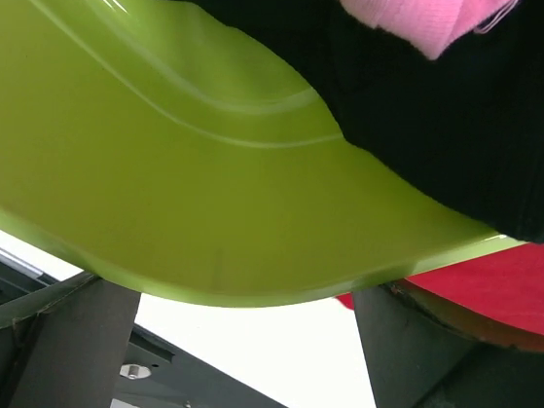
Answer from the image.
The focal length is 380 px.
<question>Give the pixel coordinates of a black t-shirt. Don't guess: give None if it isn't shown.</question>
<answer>455,124</answer>
